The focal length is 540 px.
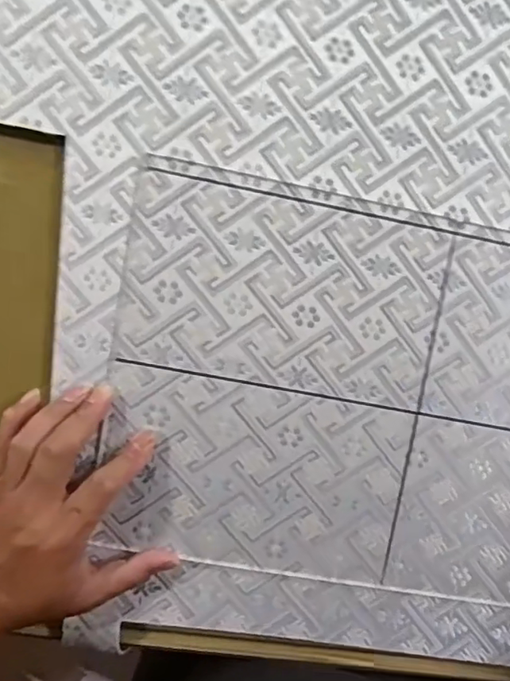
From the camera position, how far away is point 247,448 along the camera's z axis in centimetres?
37.9

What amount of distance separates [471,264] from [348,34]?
164mm

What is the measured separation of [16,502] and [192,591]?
133 mm

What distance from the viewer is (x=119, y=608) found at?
39.1 centimetres

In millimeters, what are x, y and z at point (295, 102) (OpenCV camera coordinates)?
(31, -146, 367)

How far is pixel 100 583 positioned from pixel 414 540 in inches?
8.59

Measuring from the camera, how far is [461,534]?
36.4 cm

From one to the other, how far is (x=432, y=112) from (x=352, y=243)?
0.10 m

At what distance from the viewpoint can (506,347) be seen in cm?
35.9

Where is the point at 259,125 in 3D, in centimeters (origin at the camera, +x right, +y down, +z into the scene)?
(0.9, -13.3, 37.2)

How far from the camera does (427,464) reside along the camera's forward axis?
36.6 centimetres

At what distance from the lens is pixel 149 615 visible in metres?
0.39

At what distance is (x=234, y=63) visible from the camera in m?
0.37

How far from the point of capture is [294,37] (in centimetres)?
36.7

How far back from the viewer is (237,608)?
0.39 m

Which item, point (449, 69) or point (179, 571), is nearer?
point (449, 69)

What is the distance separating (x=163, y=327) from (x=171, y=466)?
0.313 feet

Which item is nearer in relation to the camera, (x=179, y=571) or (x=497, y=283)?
(x=497, y=283)

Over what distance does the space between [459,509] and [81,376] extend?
281 mm

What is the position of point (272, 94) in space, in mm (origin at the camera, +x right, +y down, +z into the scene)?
(17, -151, 370)
